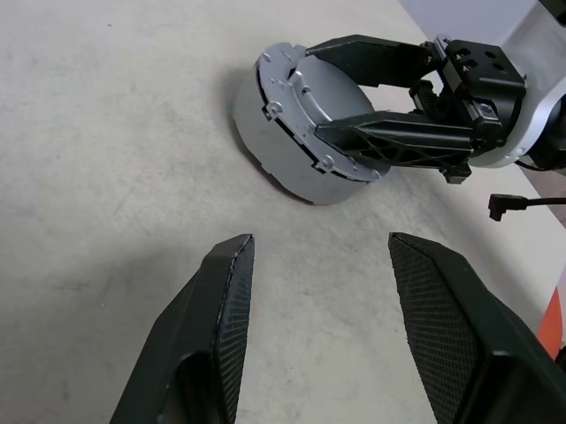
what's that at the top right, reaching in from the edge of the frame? It's another black robotic gripper with two jaws, mounted on a white arm.
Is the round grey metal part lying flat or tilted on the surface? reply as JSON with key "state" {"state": "tilted"}
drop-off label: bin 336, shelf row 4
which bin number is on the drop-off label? The drop-off label says bin 336.
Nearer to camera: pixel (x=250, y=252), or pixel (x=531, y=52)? pixel (x=250, y=252)
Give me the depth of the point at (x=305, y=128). 16.2 centimetres
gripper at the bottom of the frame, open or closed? It's open, with a wide gap between the two black fingers.
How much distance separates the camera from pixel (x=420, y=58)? 19.5 centimetres
